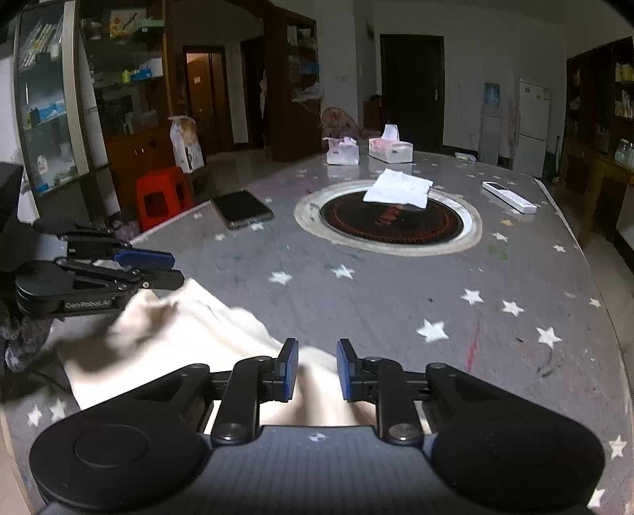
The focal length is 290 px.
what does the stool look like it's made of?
plastic

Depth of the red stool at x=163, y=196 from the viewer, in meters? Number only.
1.77

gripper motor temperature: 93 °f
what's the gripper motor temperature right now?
93 °f

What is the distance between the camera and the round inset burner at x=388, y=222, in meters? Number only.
0.44

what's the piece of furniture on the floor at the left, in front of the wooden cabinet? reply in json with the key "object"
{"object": "red stool"}

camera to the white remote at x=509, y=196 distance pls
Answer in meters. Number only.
0.50

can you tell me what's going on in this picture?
black robot grippers are reaching over a grey, star-patterned table with a pale cloth, a phone and tissue boxes on it, in a room with cabinets and a fridge.

